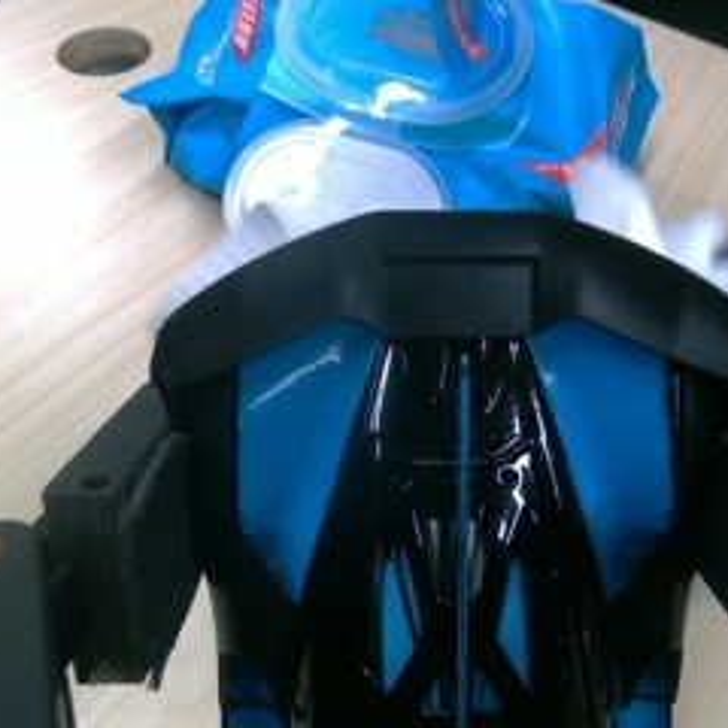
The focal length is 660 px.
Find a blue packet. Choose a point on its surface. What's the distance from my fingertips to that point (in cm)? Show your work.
Where the fingertips would meet: at (432, 408), depth ≈ 11.4 cm
Blue packet: at (508, 144), depth ≈ 25.3 cm
Forward = object depth - fingertip depth = 25.3 - 11.4 = 13.9 cm
Right of the fingertips ≈ 4.1 cm
Down from the fingertips ≈ -9.3 cm
Total distance = √(forward² + right² + down²) = √(13.9² + 4.1² + (-9.3)²) = 17.2 cm
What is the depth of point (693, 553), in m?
0.079
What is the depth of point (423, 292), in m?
0.069
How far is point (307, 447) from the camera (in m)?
0.075
